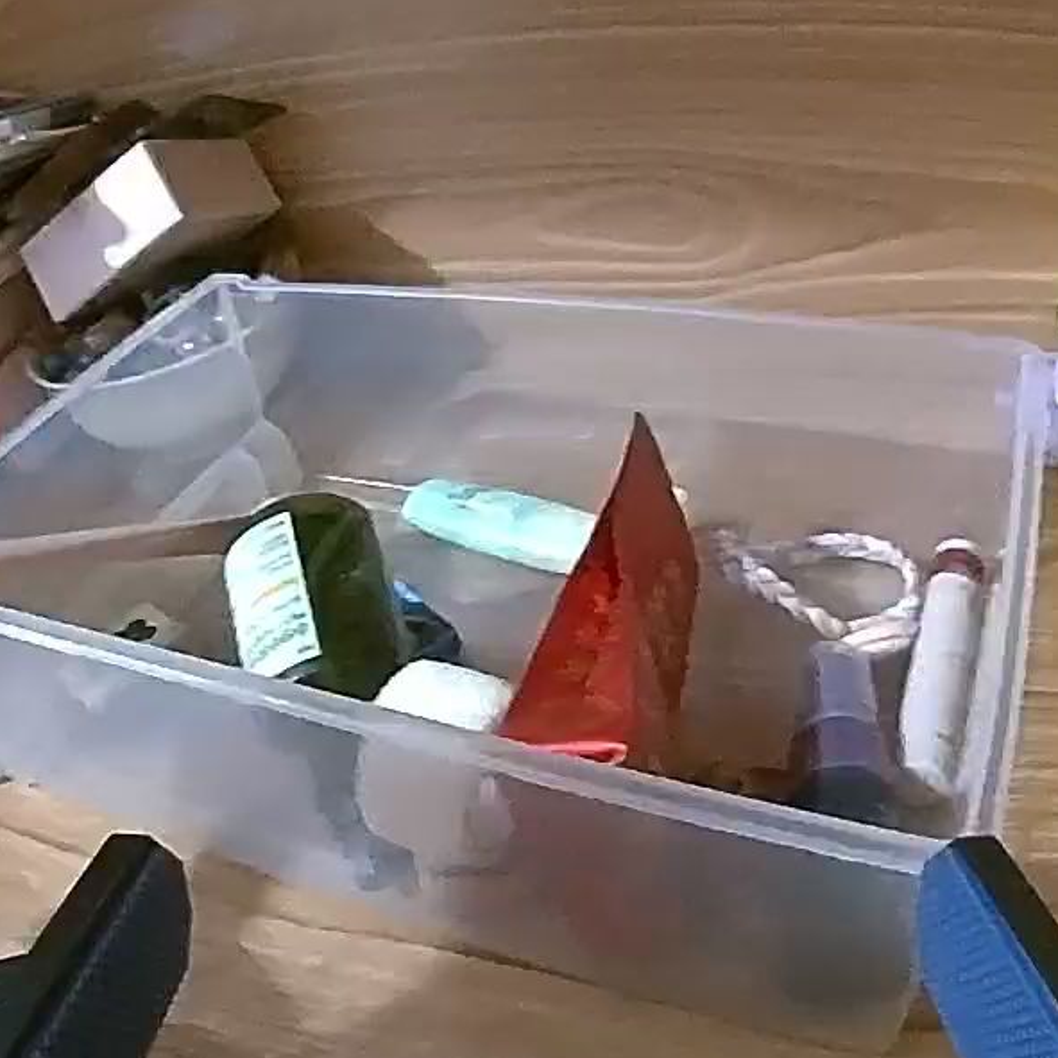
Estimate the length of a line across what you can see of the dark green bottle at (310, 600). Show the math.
Physical size ≈ 3.9 cm
Opposite edges: (232, 616), (390, 585)
Size in the image = √((390 - 232)² + (616 - 585)²) = 161 px
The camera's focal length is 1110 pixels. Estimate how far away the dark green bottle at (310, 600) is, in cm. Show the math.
Depth = focal length × physical size / size in the image = 1110 × 3.9 / 161 = 26.9 cm
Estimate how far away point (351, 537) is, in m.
0.27
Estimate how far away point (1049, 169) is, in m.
0.33
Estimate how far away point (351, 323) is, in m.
0.34
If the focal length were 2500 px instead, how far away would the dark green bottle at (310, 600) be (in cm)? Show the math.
Depth = focal length × physical size / size in the image = 2500 × 3.9 / 161 = 60.6 cm
